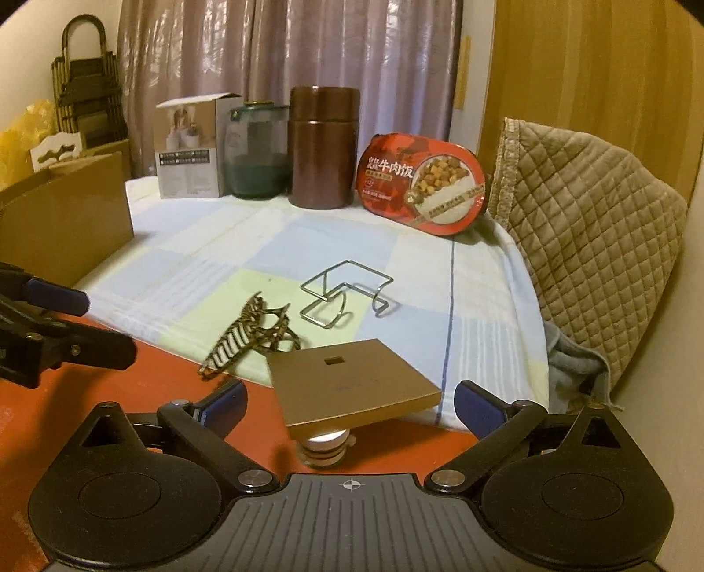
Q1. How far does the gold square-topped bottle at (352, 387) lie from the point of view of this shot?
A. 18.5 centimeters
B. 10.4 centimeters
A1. A

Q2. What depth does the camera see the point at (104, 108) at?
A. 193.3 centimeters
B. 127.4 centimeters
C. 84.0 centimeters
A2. B

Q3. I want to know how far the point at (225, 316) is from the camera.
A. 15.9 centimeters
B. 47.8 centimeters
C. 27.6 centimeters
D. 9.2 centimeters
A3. C

